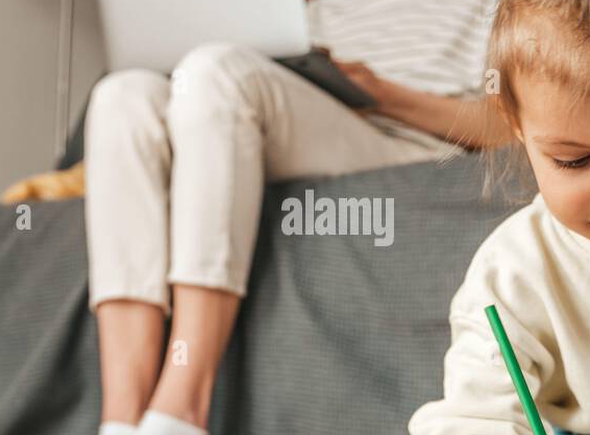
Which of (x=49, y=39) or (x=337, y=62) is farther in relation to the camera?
(x=49, y=39)

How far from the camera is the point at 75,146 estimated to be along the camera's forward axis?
6.64ft

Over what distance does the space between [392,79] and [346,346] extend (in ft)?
1.93

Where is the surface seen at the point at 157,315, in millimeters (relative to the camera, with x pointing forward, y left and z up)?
(1362, 159, -114)

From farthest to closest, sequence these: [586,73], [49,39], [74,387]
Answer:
1. [49,39]
2. [74,387]
3. [586,73]

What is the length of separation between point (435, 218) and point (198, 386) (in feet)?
1.06

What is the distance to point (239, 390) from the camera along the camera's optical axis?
1406mm

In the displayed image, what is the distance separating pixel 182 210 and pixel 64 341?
0.31m

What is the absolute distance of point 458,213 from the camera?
4.20 feet

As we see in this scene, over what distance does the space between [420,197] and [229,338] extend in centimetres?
29

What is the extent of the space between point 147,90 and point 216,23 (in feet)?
0.45

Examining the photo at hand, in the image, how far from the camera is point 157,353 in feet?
4.45

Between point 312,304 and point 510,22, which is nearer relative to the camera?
point 510,22

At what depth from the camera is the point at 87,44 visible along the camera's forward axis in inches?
115

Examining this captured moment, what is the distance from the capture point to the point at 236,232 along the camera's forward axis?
1.34m

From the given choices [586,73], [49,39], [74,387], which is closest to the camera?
[586,73]

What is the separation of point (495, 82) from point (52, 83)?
216 cm

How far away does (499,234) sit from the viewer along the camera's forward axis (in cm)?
87

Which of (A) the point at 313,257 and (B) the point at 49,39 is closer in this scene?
(A) the point at 313,257

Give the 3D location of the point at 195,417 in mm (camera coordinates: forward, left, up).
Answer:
(1288, 110, -221)

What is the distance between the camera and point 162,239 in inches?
53.7

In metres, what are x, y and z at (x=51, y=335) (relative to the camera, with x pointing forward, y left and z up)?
(1.53, 0.32, -0.15)

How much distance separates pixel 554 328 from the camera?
2.73 feet
